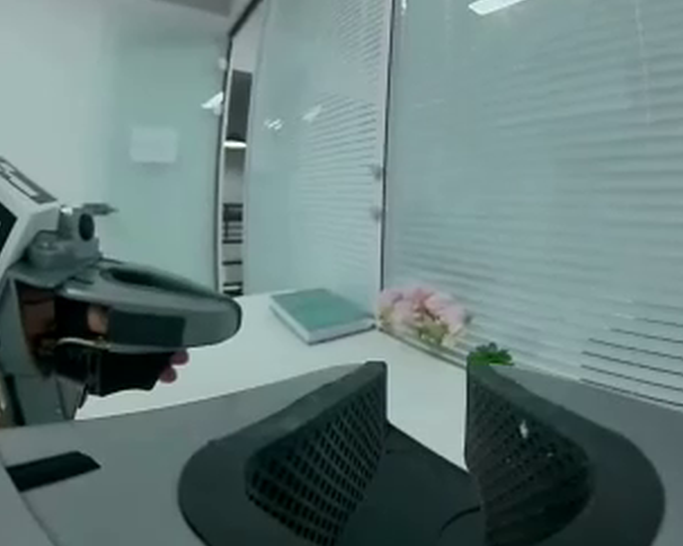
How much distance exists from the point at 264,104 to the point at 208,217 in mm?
1017

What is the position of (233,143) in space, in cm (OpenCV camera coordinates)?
(-76.5, -84.9, 222.0)

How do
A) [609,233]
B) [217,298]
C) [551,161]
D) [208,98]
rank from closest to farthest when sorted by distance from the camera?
[217,298] < [609,233] < [551,161] < [208,98]

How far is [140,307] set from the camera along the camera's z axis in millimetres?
178

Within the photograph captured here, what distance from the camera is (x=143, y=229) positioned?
2057mm

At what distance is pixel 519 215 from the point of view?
47.9cm

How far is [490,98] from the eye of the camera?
0.489 m

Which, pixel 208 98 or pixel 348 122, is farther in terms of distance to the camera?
pixel 208 98

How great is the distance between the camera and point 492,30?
45.8 cm

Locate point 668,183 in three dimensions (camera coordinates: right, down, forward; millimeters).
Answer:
(393, -90, 285)

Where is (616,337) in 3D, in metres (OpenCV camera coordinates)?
(0.361, 0.106, 0.372)

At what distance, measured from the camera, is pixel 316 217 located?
41.96 inches

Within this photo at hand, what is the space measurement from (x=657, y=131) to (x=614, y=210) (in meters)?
0.120

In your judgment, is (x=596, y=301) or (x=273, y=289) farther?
(x=273, y=289)

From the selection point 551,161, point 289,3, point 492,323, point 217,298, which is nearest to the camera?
point 217,298

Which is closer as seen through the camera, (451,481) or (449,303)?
(451,481)

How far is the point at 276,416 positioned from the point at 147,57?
2504mm

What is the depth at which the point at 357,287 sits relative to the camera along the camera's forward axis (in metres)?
0.893

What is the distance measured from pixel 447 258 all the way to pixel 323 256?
1.607 feet

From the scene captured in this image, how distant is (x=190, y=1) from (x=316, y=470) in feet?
8.962

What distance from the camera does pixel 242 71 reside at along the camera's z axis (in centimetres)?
212.0

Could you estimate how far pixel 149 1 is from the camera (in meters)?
1.695

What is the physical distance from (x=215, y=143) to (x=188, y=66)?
540 millimetres
